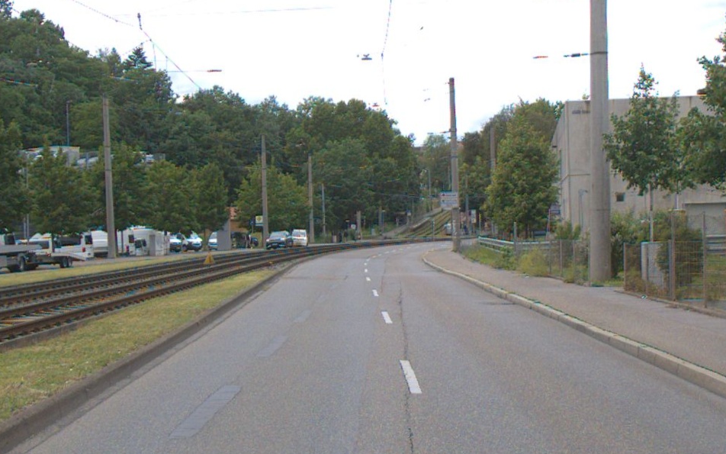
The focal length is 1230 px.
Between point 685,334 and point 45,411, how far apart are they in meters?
10.1

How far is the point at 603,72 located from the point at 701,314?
15.3 m

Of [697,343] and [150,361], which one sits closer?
[150,361]

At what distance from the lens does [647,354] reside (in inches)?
613

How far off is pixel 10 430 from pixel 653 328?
1148 centimetres

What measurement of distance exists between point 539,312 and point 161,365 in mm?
10948

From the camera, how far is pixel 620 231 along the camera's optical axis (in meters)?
35.5

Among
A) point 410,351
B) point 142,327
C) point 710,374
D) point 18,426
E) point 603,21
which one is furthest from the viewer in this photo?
point 603,21

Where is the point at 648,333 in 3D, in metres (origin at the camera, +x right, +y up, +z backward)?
(3.98, -1.41, -17.25)

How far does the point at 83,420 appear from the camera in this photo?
33.0ft

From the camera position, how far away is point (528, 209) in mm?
58304

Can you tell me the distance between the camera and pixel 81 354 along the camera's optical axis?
14591 millimetres

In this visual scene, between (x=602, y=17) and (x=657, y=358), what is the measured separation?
2091cm

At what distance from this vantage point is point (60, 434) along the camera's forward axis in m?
9.38

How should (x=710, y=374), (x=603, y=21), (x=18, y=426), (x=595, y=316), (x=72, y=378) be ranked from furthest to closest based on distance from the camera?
(x=603, y=21) > (x=595, y=316) > (x=710, y=374) > (x=72, y=378) > (x=18, y=426)

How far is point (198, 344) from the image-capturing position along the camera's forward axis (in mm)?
16724

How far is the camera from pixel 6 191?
67865 millimetres

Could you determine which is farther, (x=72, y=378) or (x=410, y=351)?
(x=410, y=351)

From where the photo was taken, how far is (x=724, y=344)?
15439 millimetres

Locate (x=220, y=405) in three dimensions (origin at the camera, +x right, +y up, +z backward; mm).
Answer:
(-1264, -1513, -10937)

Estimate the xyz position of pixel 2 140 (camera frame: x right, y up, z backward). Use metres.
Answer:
(-20.26, 4.62, -68.94)

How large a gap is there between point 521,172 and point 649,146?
84.0 ft

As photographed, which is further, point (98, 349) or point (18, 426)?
point (98, 349)
